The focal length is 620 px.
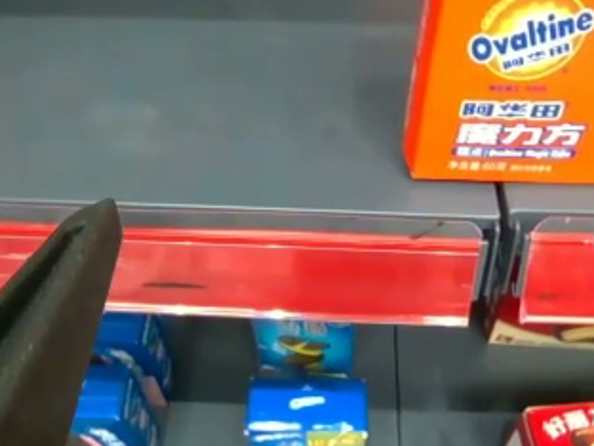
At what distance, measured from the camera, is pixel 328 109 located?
27.2 cm

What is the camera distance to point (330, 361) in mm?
550

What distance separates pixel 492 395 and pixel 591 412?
0.406 feet

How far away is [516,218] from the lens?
0.748 ft

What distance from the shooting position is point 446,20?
0.621ft

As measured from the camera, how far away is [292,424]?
441 millimetres

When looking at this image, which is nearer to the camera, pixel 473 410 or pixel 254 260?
pixel 254 260

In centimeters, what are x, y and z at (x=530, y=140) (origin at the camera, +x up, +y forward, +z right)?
(2.9, 22.1, 8.4)

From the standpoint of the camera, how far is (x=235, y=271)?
0.786ft

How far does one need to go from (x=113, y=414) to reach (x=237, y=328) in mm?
200

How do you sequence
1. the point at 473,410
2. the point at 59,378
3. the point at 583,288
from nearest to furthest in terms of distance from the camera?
1. the point at 59,378
2. the point at 583,288
3. the point at 473,410

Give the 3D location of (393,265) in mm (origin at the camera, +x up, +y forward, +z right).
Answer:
(-17, 234, 36)

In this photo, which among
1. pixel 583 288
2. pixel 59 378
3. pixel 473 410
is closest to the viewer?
pixel 59 378

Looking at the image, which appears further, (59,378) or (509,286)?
(509,286)

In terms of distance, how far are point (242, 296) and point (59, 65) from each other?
0.15m

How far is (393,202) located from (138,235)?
9.7cm

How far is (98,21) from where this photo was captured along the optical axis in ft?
1.05

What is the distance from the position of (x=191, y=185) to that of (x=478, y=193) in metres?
0.11

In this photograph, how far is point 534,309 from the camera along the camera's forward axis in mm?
237

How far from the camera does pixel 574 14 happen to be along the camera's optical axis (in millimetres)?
184

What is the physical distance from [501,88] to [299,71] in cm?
10.9

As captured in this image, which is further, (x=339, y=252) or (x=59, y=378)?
(x=339, y=252)

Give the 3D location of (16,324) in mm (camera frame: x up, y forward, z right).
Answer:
(-15, 90, -40)
